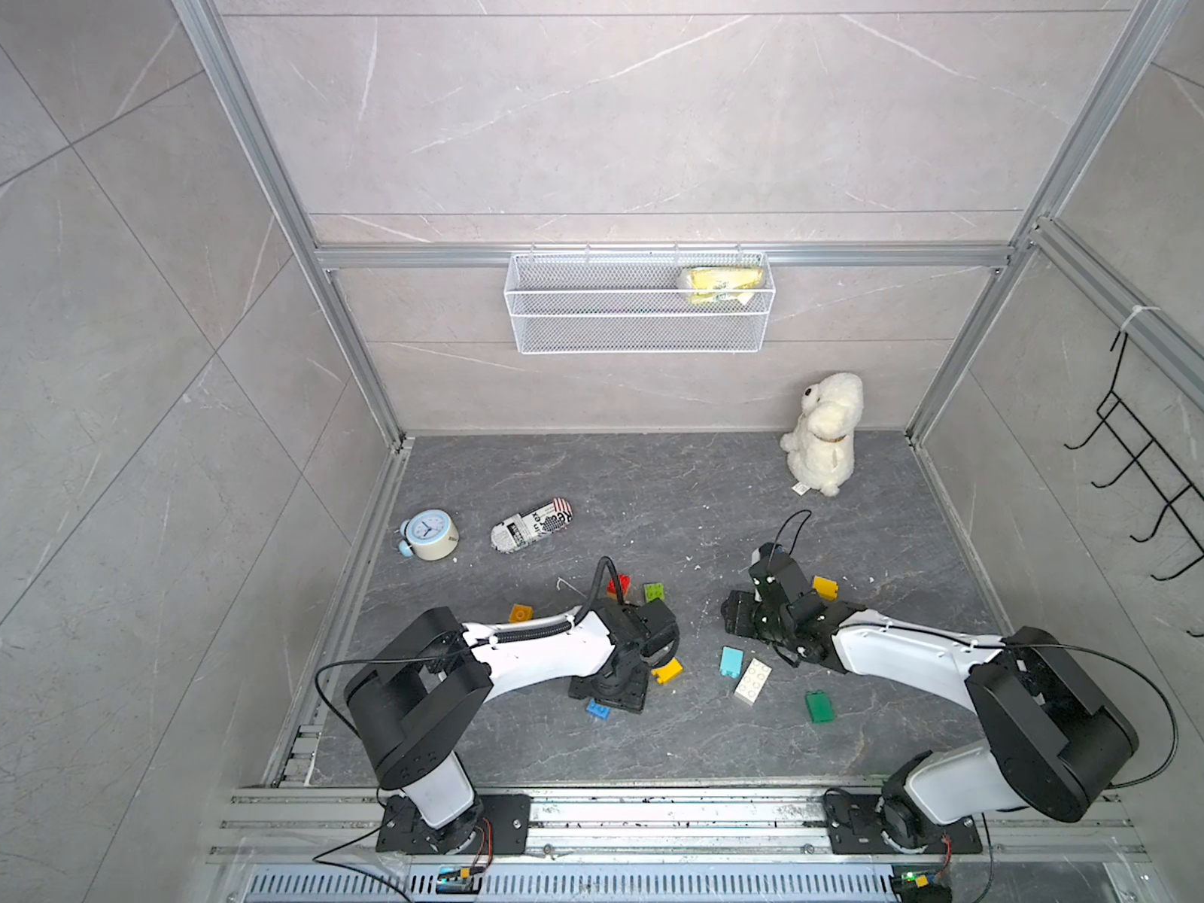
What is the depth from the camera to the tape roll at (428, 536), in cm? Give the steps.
Real span ≈ 10.3 cm
Opposite edges: (399, 536), (457, 536)
Span in pixels = 457 − 399 = 58 px
Focal length ≈ 550 px
Depth = focal length × real span / span in pixels = 550 × 10.3 / 58 = 97.7 cm
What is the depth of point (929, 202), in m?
0.886
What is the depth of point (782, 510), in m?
1.101
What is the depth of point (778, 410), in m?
1.222
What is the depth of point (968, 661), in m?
0.493
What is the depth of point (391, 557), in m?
1.026
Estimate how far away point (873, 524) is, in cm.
108.3
